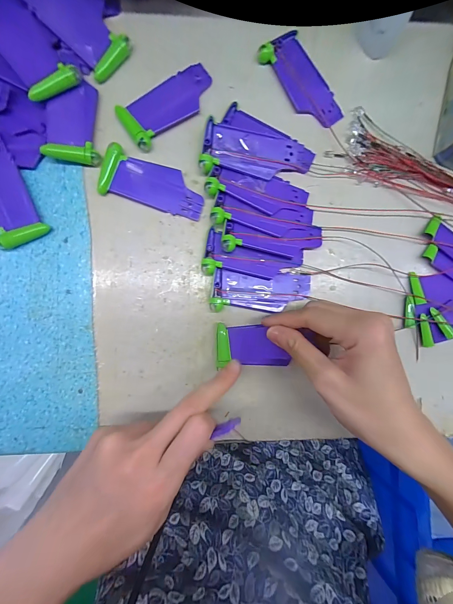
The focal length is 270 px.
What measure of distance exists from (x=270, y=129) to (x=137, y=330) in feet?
0.71

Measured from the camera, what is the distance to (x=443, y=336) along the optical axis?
0.26m

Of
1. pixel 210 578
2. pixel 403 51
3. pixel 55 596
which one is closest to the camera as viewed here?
pixel 55 596

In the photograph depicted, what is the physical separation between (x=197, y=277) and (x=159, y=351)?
7.5 centimetres

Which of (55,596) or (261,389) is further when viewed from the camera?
(261,389)

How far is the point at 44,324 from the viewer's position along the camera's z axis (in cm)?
23.5

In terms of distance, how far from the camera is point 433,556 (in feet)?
0.77

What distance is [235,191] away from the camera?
0.791 ft

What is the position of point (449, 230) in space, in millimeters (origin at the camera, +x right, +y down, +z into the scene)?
(213, -68, 261)

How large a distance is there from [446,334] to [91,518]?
0.31 m

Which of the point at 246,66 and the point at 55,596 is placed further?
the point at 246,66

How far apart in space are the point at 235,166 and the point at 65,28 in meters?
0.18

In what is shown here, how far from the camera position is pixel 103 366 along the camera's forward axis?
24.0 centimetres

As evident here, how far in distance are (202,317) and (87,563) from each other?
173 mm

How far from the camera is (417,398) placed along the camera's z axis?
10.34 inches

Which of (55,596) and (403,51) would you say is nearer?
(55,596)

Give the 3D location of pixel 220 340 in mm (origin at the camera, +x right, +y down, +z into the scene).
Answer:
(-5, 34, 239)

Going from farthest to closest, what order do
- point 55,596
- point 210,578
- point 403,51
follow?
1. point 403,51
2. point 210,578
3. point 55,596

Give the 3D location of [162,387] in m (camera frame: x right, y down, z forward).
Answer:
(-0.057, 0.077, 0.245)

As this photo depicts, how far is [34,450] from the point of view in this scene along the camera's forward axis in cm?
23.3

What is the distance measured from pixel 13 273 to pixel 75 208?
3.03 inches

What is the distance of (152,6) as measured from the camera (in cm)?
24.9

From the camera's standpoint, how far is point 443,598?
20.4 centimetres
